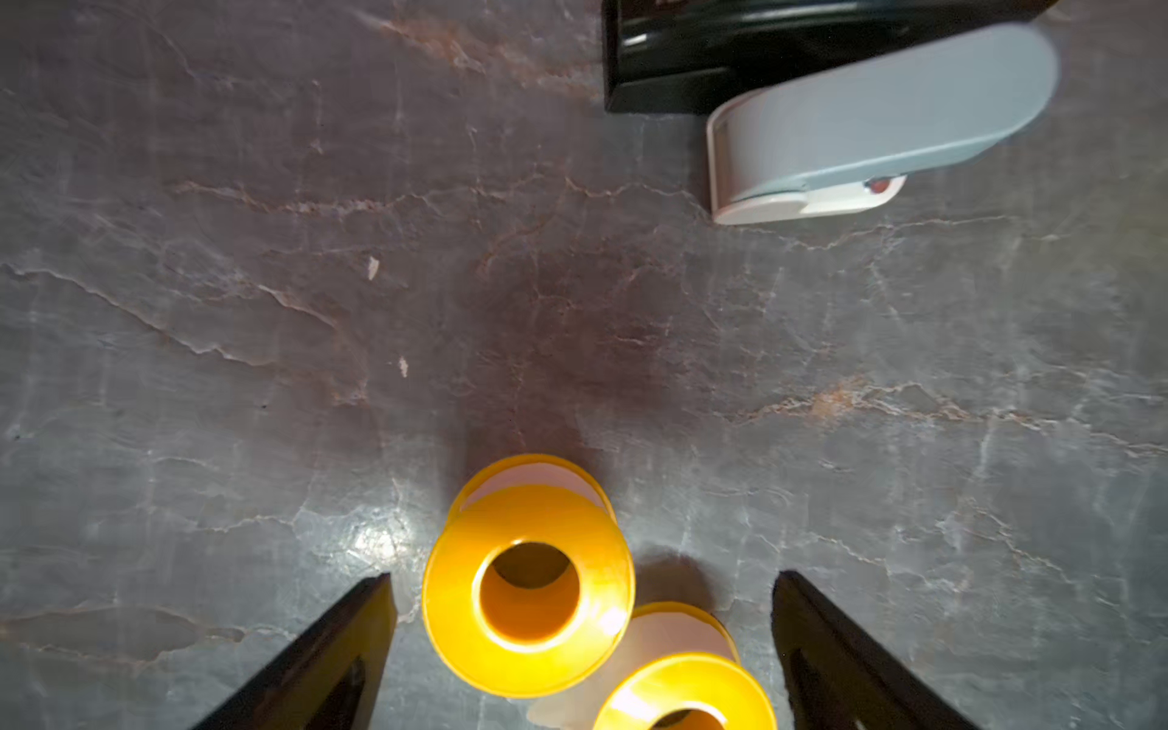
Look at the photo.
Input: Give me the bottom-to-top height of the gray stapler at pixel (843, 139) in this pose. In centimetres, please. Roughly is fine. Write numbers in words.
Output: Five centimetres.
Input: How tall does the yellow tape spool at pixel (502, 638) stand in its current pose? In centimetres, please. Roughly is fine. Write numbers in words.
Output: Two centimetres.
